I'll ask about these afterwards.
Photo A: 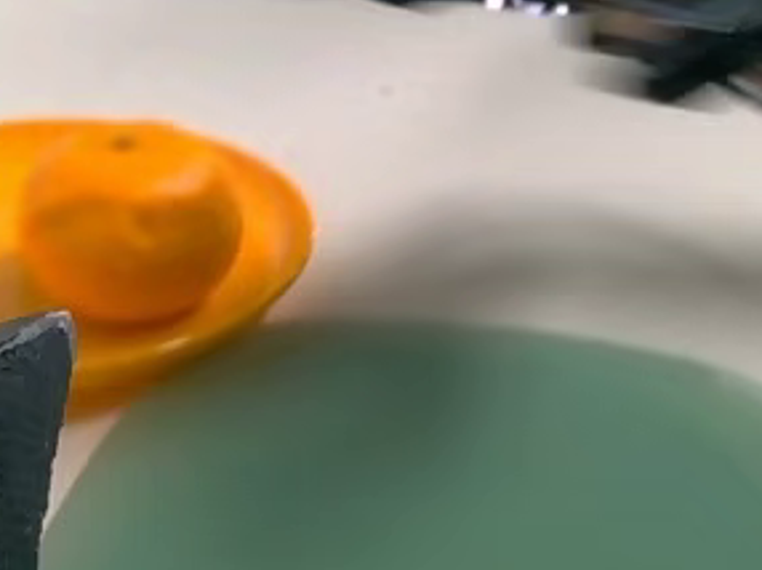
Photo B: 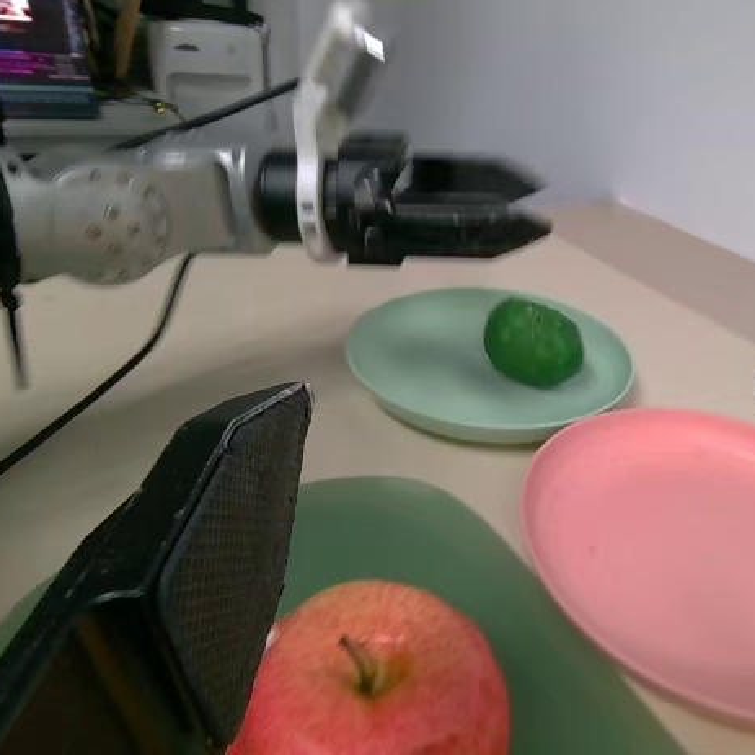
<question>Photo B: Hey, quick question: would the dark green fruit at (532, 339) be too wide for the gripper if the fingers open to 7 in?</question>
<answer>No</answer>
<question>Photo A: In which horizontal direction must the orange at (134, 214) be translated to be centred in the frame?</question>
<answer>Right</answer>
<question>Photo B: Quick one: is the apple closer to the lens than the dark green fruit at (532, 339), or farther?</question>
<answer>Closer</answer>
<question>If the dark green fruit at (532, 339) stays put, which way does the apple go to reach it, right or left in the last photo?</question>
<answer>Right</answer>
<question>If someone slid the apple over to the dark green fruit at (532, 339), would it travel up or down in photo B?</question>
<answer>Up</answer>
